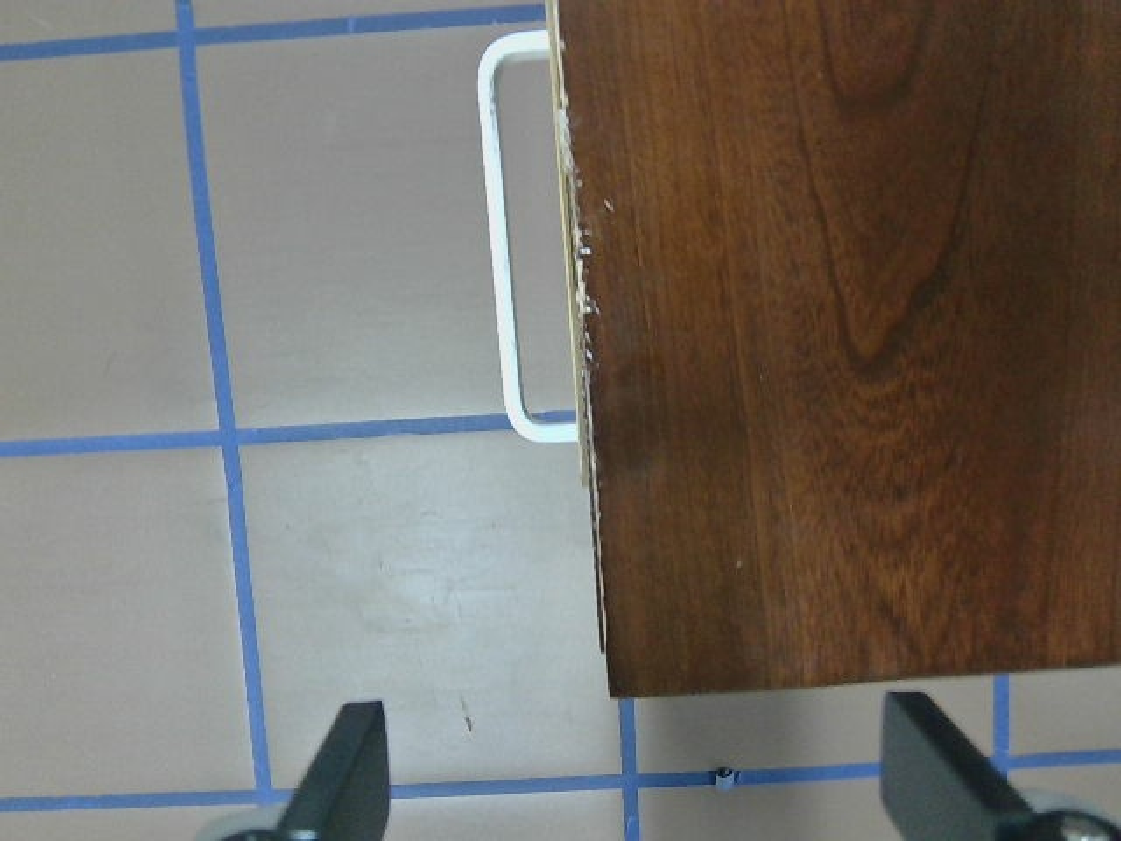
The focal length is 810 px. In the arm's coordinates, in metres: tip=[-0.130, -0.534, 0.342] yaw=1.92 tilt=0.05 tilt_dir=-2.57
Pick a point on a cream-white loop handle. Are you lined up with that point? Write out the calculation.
Cream-white loop handle: at (522, 44)
Going straight down, the gripper lands at: (606, 555)
Offset right in the image ≈ -0.029 m
Offset up in the image ≈ 0.200 m
Image right, in the arm's axes = (cos(yaw), sin(yaw)) = (cos(1.92), sin(1.92)) = (-0.342, 0.940)
Image up, in the arm's axes = (-sin(yaw), cos(yaw)) = (-0.940, -0.342)
Move = offset right * image right + offset up * image up = -0.029 * (-0.342, 0.940) + 0.200 * (-0.940, -0.342) = (-0.178, -0.096) m
Target = tip + move = (-0.130, -0.534) + (-0.178, -0.096) = (-0.308, -0.630) m
Distance to move = sqrt((-0.178)^2 + (-0.096)^2) = 0.202 m
Lined up (within 0.02 m)? 0.202 >= 0.02, so no
